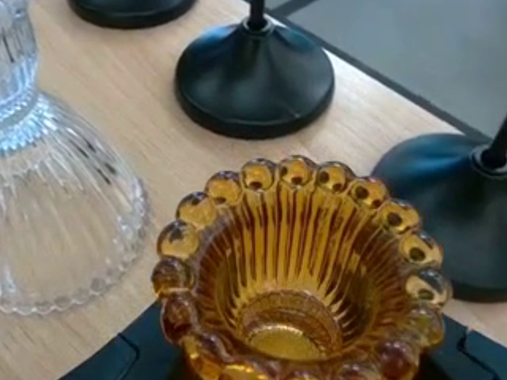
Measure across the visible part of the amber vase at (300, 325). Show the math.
Physical size ~ 3.8 cm
Endpoints: (163, 328), (440, 323)
Apparent size = sqrt((440 - 163)**2 + (328 - 323)**2) = 277 px
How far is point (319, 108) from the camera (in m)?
0.209
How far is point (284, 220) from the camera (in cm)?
9.2
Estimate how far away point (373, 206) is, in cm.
8.6
